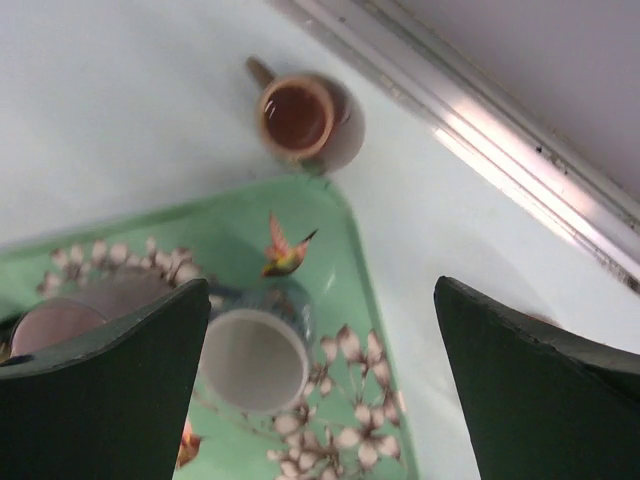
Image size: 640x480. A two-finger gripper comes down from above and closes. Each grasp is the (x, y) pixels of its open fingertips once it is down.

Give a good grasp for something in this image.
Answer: [[213, 305], [325, 373]]

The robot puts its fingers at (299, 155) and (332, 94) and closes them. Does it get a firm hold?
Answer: No

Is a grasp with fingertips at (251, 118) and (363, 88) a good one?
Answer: Yes

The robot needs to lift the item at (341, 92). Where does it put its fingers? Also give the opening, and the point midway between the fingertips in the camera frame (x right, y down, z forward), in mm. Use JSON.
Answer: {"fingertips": [[287, 180], [346, 67]], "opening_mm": 73, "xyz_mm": [-5, -69, 231]}

